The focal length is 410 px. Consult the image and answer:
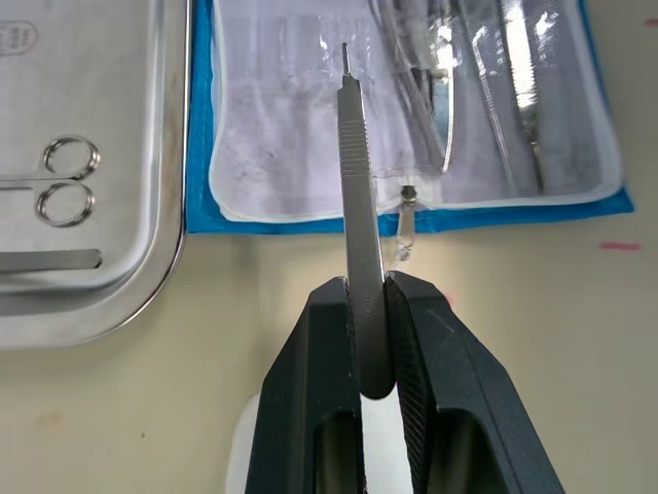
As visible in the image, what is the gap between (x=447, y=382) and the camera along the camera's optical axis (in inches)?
2.47

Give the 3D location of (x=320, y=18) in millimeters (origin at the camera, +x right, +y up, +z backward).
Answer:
(-4, 113, -200)

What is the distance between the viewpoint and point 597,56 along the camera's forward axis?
0.19 metres

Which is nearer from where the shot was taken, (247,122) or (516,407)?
(516,407)

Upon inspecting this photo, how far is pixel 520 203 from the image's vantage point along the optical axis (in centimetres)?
17.2

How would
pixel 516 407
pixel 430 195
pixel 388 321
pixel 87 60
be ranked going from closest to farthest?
pixel 516 407 → pixel 388 321 → pixel 430 195 → pixel 87 60

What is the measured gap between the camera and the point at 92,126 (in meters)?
0.20

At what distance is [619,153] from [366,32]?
127 millimetres

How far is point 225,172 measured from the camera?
0.579 ft

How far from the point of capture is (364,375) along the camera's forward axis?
0.09 metres

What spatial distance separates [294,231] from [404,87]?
0.09m

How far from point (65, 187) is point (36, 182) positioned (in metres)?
0.02

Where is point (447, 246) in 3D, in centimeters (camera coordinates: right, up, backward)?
(5.2, 0.0, -17.9)

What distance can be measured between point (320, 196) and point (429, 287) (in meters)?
0.10

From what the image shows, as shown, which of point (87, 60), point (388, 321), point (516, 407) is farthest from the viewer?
point (87, 60)

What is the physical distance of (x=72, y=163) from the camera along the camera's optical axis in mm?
198

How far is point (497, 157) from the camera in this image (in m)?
0.18

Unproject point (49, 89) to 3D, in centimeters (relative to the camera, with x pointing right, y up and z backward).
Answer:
(-14.5, 8.1, -20.9)

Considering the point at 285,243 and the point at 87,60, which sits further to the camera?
the point at 87,60

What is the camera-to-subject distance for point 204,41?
0.19m

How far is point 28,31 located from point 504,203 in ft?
0.86

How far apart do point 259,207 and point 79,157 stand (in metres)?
0.10

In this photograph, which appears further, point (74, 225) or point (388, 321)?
point (74, 225)
